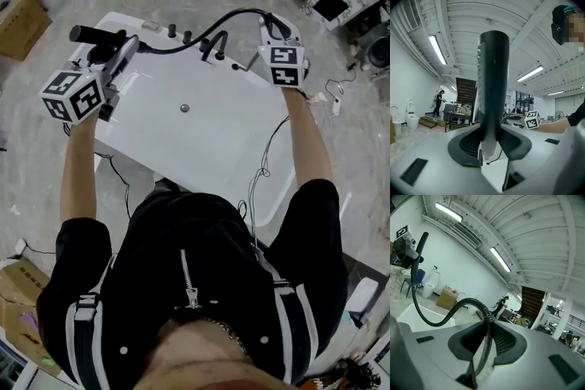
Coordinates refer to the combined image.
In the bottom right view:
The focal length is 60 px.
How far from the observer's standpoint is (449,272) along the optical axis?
7.380ft

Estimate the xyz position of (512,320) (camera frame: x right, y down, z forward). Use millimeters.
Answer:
(1016, 1154, 2178)

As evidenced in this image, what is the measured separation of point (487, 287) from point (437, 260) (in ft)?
9.250

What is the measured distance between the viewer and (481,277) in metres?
3.076

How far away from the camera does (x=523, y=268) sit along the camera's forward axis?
2011 millimetres

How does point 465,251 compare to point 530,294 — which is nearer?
point 465,251

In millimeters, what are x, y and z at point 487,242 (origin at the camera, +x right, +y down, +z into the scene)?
(-3, -1826, 1777)

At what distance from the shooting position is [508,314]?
2.612m

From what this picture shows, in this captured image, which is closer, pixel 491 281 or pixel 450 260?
pixel 450 260

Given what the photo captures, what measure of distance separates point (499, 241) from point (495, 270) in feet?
5.257

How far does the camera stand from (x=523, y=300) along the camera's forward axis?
3387 millimetres

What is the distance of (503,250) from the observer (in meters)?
1.797

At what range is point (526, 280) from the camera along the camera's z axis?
252.0 centimetres

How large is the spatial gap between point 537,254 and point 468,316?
10.930ft

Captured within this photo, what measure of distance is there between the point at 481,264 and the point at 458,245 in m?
1.397

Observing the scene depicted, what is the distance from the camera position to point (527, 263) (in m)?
1.651

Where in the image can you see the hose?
(485, 342)

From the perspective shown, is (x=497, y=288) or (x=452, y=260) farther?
(x=497, y=288)
